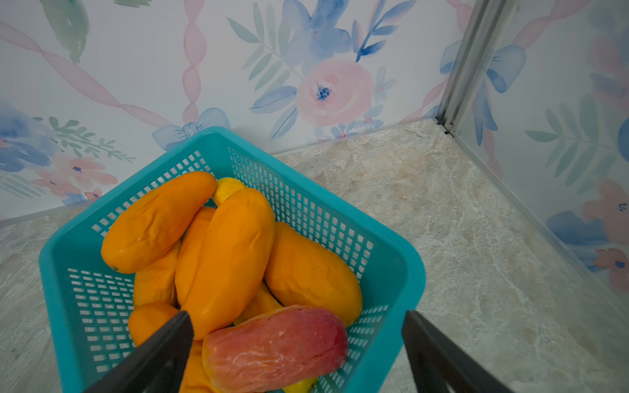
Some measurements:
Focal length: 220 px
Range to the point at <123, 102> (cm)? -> About 36.5 centimetres.
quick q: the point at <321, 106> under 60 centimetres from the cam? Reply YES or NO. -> YES.
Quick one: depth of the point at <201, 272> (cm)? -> About 22.1 centimetres.
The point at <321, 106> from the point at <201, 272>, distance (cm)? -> About 34.4 centimetres.
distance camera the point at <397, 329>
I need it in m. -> About 0.165 metres.
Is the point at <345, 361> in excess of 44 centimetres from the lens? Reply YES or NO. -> NO.
